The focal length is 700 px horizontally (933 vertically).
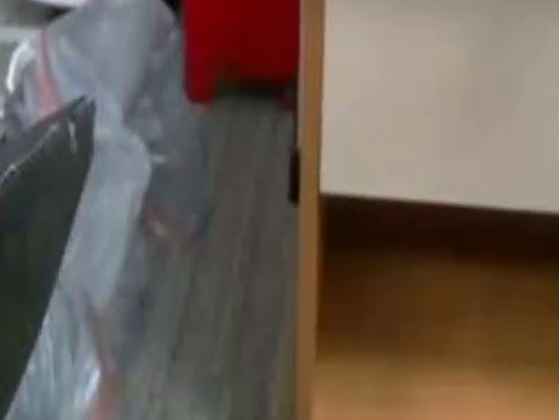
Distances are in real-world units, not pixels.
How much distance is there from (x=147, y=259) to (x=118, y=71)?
6.65 inches

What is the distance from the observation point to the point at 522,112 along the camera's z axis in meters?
0.417

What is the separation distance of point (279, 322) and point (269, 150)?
24.3 centimetres

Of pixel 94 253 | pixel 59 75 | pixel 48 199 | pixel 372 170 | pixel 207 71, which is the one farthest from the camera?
pixel 207 71

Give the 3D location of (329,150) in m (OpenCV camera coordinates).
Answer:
(0.033, -0.029, 0.449)

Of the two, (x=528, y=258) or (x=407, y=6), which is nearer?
(x=407, y=6)

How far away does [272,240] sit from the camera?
86.4 cm

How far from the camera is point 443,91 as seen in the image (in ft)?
1.365

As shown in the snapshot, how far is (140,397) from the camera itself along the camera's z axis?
0.730 metres

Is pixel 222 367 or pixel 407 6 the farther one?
pixel 222 367

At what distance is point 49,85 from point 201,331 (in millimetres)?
271

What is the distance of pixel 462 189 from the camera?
1.490ft

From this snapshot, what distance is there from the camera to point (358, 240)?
754 millimetres

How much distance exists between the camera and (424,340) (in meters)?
0.678

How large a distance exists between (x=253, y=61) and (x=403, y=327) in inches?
17.18

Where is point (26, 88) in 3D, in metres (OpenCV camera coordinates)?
(-0.271, -0.099, 0.765)

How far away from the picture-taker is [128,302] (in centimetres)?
76.6

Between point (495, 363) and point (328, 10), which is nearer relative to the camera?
point (328, 10)

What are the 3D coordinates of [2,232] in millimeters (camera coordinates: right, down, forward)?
(-37, 2, 97)

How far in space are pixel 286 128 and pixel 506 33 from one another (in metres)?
0.626

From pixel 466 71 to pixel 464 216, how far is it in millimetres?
393

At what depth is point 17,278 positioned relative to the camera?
102mm

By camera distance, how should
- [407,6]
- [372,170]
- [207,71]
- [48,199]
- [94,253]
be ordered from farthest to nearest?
[207,71] > [94,253] > [372,170] > [407,6] > [48,199]
